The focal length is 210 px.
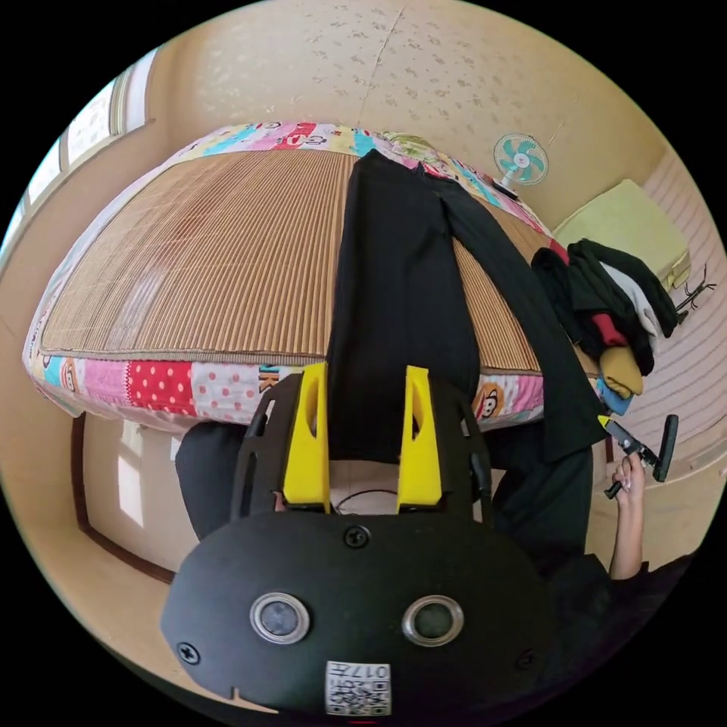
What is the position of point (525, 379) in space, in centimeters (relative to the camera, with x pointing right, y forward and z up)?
(27.8, 31.5, -1.2)

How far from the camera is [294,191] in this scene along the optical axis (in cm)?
36.9

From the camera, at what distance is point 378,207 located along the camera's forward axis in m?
0.36

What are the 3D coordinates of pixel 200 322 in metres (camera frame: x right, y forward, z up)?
(-0.207, 0.216, 0.061)

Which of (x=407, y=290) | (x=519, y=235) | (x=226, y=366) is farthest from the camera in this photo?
(x=519, y=235)

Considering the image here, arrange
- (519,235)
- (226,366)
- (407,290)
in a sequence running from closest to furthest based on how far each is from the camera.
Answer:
1. (226,366)
2. (407,290)
3. (519,235)

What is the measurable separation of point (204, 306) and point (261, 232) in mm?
176

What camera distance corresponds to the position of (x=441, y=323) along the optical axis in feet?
0.94

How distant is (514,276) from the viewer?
13.90 inches

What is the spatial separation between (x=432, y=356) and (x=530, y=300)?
0.28 metres

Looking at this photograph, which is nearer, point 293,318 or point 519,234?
point 293,318

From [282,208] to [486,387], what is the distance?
1.626 feet

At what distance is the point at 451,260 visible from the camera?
35.0 cm

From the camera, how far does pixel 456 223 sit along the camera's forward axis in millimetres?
408

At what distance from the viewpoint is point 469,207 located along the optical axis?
1.289 ft

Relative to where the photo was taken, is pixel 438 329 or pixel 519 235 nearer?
pixel 438 329

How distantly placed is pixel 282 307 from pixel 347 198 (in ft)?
1.02

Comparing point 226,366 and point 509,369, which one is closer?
point 226,366

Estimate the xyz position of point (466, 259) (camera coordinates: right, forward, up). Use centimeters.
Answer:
(22.0, 40.3, 24.7)

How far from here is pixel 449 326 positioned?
11.33 inches

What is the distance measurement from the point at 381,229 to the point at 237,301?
272 millimetres

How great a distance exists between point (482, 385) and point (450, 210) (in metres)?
0.43

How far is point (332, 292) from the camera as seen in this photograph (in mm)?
279
